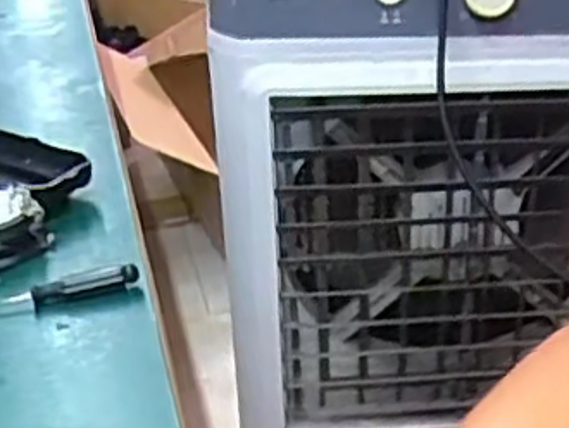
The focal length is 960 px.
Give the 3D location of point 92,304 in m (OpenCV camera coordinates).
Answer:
(-0.110, 0.052, 0.579)

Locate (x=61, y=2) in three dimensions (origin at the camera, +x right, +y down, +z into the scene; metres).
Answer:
(-0.219, -0.209, 0.975)

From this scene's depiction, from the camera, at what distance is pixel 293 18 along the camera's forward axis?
70.0 centimetres

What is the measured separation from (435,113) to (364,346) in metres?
0.27

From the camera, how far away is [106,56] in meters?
1.85

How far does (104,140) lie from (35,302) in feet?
0.58

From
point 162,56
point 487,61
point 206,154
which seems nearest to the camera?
point 487,61

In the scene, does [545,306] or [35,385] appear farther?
[545,306]

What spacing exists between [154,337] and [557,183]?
377 mm

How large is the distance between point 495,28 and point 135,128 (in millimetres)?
1117

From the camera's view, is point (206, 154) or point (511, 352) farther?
point (206, 154)

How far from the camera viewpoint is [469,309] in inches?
33.37

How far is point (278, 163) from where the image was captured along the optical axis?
76.1cm

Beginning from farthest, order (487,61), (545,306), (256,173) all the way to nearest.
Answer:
(545,306), (256,173), (487,61)

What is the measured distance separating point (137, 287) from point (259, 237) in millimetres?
225

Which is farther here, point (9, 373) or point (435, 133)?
point (435, 133)

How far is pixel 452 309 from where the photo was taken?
849 millimetres

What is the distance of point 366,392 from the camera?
0.92 meters

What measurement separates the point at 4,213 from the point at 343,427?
42.1 cm

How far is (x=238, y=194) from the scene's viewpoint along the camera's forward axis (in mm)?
809

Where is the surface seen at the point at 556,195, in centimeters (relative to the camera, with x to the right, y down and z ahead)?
(22.6, -1.5, 78.2)

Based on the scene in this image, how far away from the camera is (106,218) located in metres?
0.65

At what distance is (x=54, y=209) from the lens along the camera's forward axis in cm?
66.2
